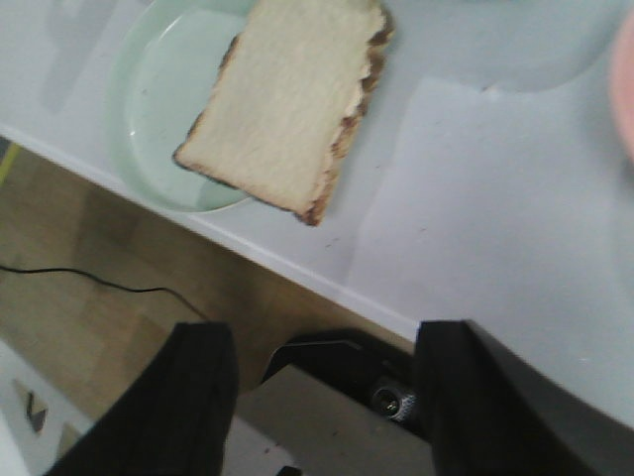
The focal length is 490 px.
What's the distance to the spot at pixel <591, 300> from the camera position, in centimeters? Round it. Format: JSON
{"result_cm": 23}

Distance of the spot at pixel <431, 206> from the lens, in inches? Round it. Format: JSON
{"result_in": 11}

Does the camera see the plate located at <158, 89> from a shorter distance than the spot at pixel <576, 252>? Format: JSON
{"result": false}

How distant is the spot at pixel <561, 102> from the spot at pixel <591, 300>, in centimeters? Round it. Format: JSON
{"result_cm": 10}

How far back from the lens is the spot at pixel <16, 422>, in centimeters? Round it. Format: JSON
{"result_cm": 44}

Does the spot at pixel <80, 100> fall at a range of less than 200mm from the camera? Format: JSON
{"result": false}

